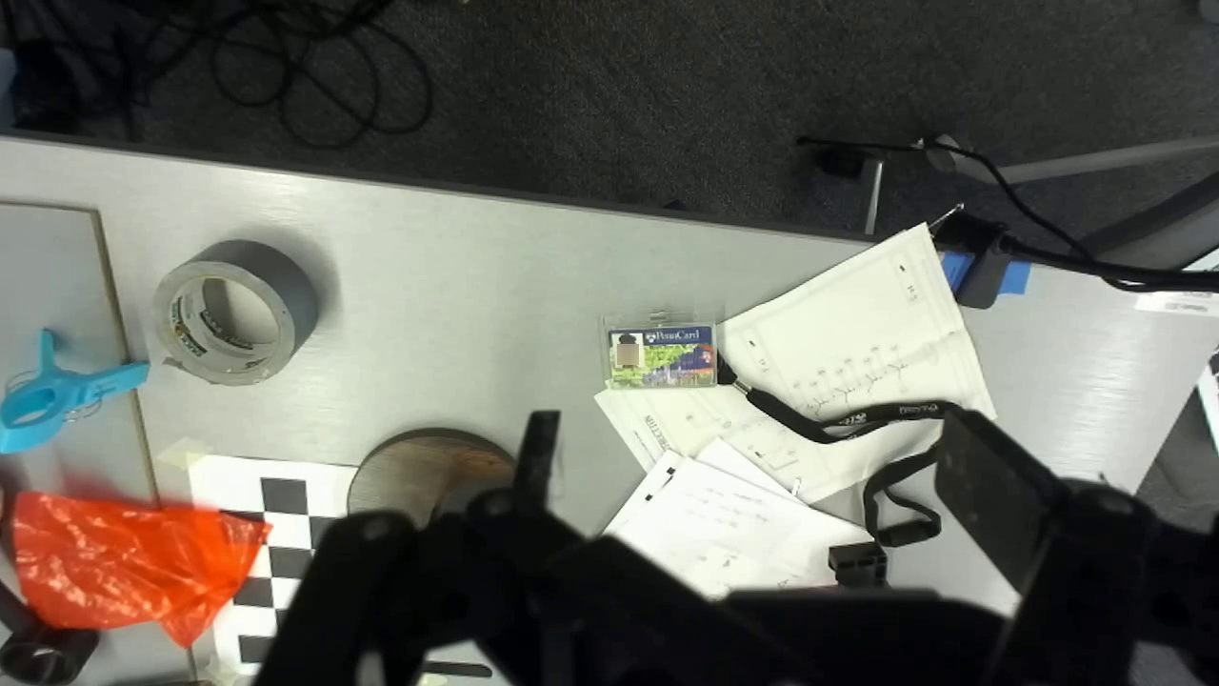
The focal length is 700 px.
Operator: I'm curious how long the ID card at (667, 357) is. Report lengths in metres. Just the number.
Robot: 0.086
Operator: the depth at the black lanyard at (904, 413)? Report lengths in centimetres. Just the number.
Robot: 60.2
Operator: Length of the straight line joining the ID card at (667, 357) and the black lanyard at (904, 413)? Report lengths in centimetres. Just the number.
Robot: 21.3
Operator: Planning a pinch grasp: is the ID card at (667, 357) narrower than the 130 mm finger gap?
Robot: Yes
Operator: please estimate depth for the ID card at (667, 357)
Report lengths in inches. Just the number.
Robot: 22.7
